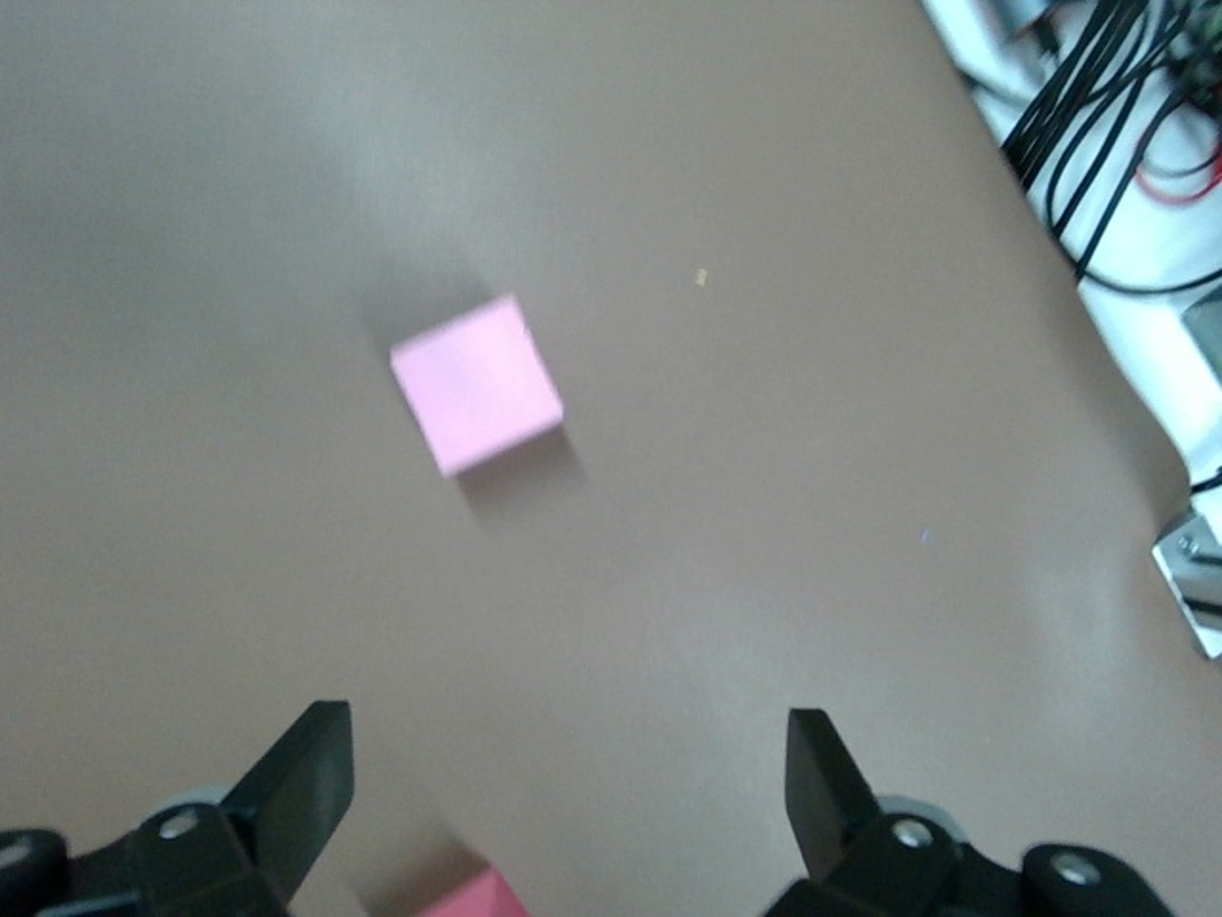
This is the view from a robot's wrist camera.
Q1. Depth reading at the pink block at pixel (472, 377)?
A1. 34.0 centimetres.

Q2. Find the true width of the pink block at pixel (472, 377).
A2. 6.1 centimetres.

